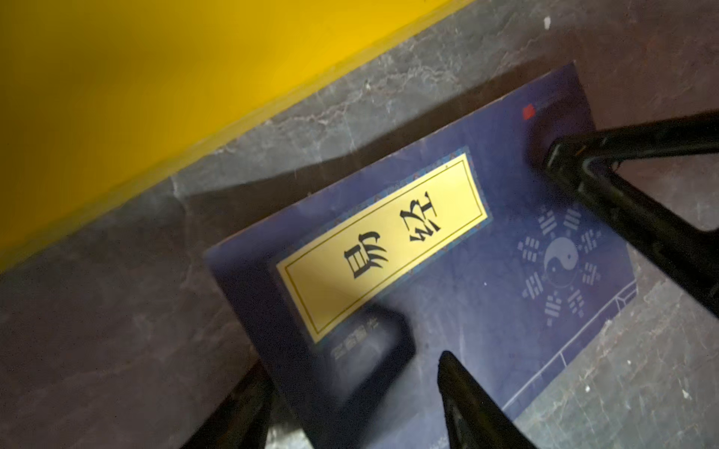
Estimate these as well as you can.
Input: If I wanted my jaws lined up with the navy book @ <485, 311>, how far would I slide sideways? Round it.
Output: 6 cm to the right
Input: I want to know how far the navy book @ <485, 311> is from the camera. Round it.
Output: 11 cm
